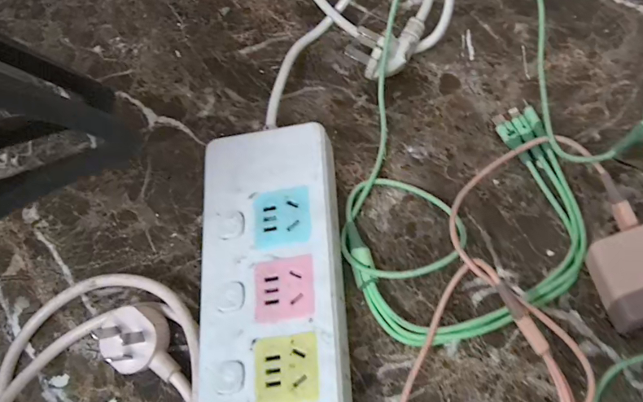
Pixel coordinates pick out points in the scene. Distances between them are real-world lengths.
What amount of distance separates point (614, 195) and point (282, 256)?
0.195 metres

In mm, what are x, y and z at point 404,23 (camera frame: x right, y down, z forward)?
(65, -125, 409)

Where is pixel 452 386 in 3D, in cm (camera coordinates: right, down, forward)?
(7.4, 9.6, 29.5)

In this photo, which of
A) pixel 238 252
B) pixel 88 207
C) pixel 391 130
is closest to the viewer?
pixel 238 252

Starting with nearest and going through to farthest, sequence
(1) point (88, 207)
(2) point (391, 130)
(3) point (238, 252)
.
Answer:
(3) point (238, 252), (2) point (391, 130), (1) point (88, 207)

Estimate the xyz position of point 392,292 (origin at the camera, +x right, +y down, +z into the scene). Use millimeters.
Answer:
(45, 52, 326)

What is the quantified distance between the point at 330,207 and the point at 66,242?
0.621ft

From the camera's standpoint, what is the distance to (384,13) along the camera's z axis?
0.417 metres

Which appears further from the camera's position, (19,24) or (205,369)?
(19,24)

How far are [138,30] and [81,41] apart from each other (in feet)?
0.158

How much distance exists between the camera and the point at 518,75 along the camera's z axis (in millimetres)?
368

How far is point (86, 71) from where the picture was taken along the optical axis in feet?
1.504

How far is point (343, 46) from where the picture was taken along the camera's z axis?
1.350ft

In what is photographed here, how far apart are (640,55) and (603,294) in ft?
0.559

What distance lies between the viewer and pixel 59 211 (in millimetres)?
407

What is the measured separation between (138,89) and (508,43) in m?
0.278

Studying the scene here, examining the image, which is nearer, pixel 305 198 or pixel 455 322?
pixel 455 322

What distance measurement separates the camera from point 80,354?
0.357m

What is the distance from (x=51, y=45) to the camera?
1.572 ft

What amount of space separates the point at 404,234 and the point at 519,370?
0.101 meters

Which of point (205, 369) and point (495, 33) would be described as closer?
point (205, 369)

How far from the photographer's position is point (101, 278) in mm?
359

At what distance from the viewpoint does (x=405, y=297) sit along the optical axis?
0.323 m
